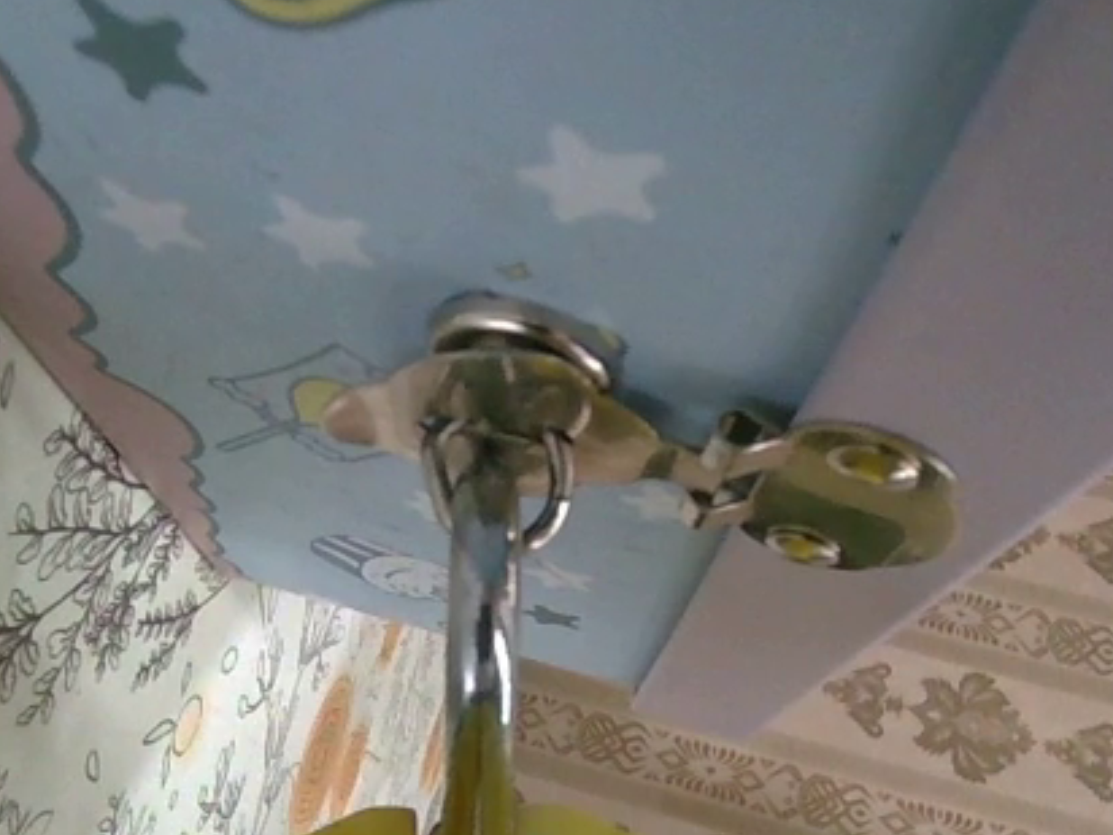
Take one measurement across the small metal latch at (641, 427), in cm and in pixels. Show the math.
Physical size ≈ 3.6 cm
Opposite edges: (396, 373), (953, 496)
Apparent size = sqrt((953 - 396)^2 + (496 - 373)^2) = 570 px
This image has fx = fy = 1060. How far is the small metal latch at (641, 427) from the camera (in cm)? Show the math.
Depth = focal length * physical size / apparent size = 1060 * 3.6 / 570 = 6.7 cm
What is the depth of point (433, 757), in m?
0.460
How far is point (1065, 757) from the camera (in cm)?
62.7
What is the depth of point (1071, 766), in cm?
62.5
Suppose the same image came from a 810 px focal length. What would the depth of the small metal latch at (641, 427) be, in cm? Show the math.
Depth = focal length * physical size / apparent size = 810 * 3.6 / 570 = 5.1 cm
